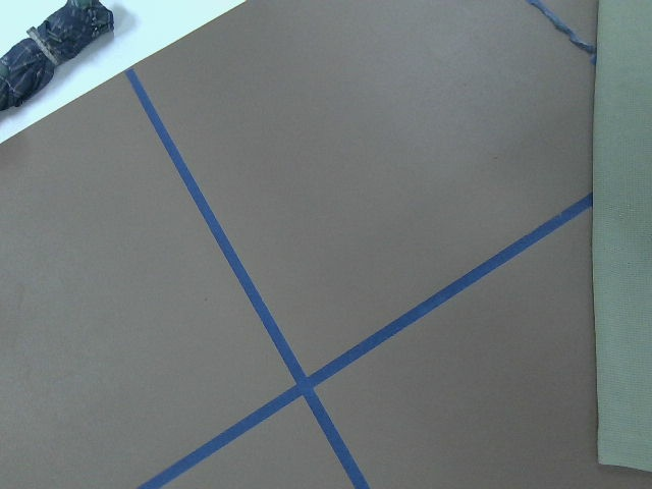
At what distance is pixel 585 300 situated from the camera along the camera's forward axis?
1.290ft

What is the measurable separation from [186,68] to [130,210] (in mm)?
172

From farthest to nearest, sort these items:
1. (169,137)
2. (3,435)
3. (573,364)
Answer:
1. (169,137)
2. (3,435)
3. (573,364)

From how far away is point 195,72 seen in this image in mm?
519

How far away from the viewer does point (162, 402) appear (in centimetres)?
40.7

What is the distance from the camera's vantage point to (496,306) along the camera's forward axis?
0.400 metres

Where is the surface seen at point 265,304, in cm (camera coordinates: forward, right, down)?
(42.5, -5.5, 5.1)

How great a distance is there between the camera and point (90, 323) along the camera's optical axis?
438 mm

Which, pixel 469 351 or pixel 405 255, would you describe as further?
pixel 405 255

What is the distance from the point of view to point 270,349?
0.411 meters

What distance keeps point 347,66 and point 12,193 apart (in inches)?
14.80

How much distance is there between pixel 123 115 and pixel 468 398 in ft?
1.455

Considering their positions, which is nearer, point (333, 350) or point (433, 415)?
point (433, 415)

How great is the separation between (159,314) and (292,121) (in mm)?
229

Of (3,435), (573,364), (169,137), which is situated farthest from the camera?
(169,137)

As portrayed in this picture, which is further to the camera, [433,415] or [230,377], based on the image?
[230,377]

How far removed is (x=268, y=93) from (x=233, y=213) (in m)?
0.138

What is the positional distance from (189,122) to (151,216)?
10.9cm

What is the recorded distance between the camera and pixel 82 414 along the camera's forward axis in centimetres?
41.2

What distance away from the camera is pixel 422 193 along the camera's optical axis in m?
0.441

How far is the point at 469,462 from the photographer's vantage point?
1.196 feet

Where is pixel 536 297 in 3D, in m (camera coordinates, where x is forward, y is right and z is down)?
(0.398, 0.176, 0.043)

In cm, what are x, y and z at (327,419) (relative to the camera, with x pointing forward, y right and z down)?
(38.7, 0.1, 14.0)
